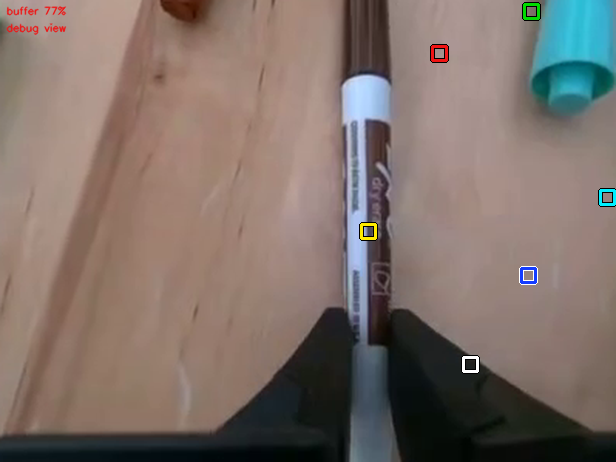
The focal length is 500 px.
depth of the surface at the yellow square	4 inches
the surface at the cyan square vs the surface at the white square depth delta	1 inch
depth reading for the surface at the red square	4 inches
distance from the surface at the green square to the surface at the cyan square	2 inches
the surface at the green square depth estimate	4 inches
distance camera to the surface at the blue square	4 inches
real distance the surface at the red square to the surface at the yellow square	2 inches
